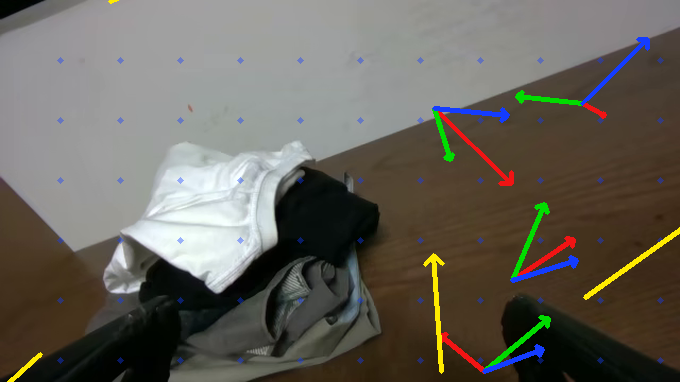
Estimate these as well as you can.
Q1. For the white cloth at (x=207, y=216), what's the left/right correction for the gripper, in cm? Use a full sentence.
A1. The off-center distance of the white cloth at (x=207, y=216) from the gripper centerline is 11.2 centimetres left.

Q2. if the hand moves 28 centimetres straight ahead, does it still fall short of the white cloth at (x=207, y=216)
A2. no

